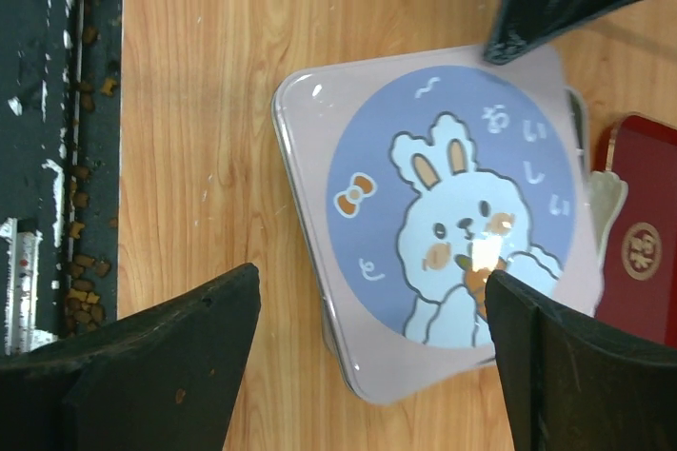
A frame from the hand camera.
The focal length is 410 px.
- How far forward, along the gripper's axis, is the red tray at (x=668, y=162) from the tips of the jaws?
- 23.2 cm.
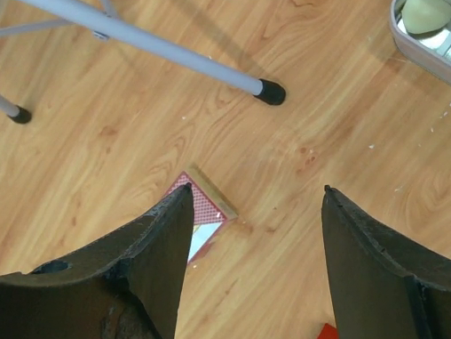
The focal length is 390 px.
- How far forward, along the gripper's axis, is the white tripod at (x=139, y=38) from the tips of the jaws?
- 13.9 cm.
